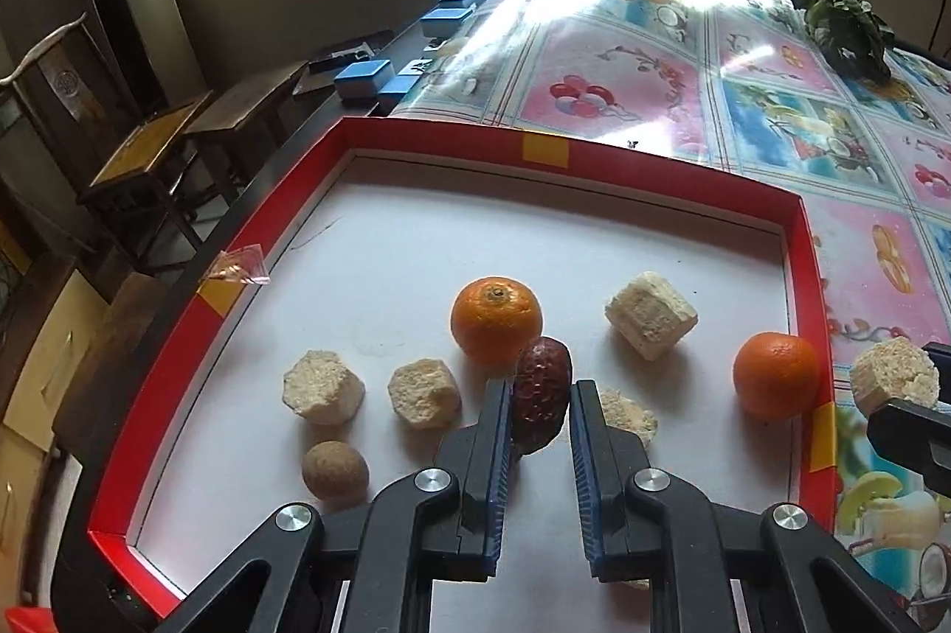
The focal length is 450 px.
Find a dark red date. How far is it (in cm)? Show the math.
Location: (541, 390)
Edges: (533, 450), (547, 337)
Span in pixels = √((547 − 533)² + (450 − 337)²) = 114 px
Actual span ≈ 3.2 cm
Distance = focal length × actual span / span in pixels = 450 × 3.2 / 114 = 12.6 cm
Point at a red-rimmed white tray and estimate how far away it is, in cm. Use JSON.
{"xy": [389, 213], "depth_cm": 22.6}
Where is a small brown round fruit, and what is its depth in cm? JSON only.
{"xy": [336, 473], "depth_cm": 12.7}
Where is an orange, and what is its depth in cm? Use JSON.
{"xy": [774, 373], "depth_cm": 14.1}
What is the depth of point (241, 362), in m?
0.172
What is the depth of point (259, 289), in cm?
19.7
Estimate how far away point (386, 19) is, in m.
1.220
